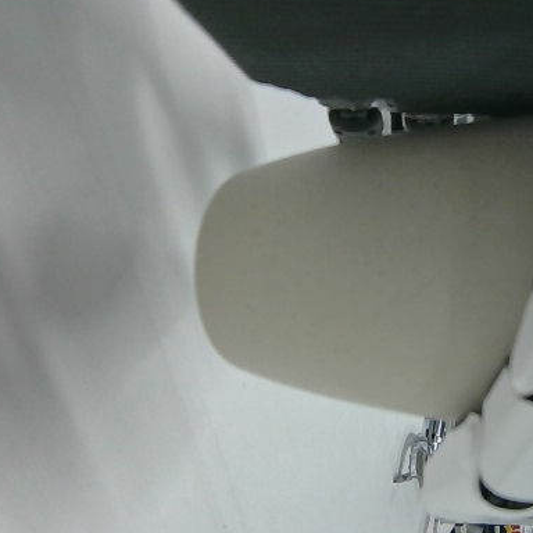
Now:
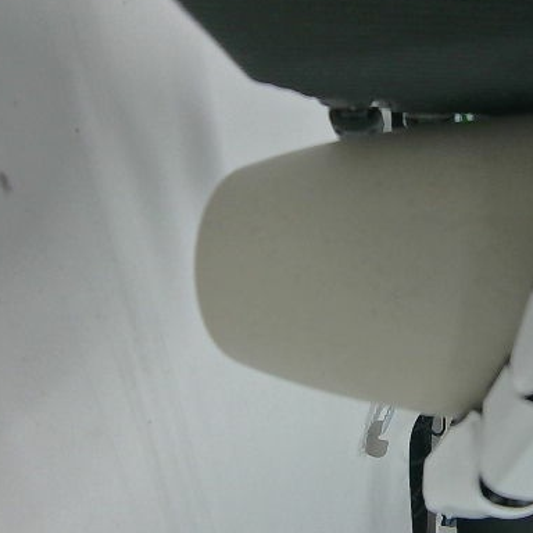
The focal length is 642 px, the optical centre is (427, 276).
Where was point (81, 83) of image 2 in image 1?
[221, 482]
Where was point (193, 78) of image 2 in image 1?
[285, 393]
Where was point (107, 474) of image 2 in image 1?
out of view
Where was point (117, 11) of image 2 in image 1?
[237, 395]
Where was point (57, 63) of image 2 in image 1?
[207, 482]
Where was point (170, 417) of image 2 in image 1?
out of view
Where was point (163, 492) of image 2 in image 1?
out of view
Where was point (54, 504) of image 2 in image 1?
out of view
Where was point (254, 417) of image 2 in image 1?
out of view
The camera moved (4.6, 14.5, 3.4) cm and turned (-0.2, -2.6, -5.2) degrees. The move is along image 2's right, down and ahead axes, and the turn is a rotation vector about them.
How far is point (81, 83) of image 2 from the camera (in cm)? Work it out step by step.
In image 1: (221, 482)
Lens distortion: small
Without the rotation = (221, 482) rotated by (0.2, 2.6, 5.2) degrees = (236, 459)
Shift in y = 459 - 83 = 376 px
Pixels from centre = 459 - 276 = 183 px
Depth = (focal length · move down - pixels from centre · move ahead) / shift = (642 · 14.5 - 183 · 3.4) / 376 = (9309 - 622.2) / 376 = 8686.8 / 376 = 23.1 cm
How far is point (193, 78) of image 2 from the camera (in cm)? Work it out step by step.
In image 1: (285, 393)
Lens distortion: small
Without the rotation = (285, 393) rotated by (0.2, 2.6, 5.2) degrees = (306, 378)
Shift in y = 378 - 78 = 300 px
Pixels from centre = 378 - 276 = 102 px
Depth = (focal length · move down - pixels from centre · move ahead) / shift = (642 · 14.5 - 102 · 3.4) / 300 = (9309 - 346.8) / 300 = 8962.2 / 300 = 29.9 cm
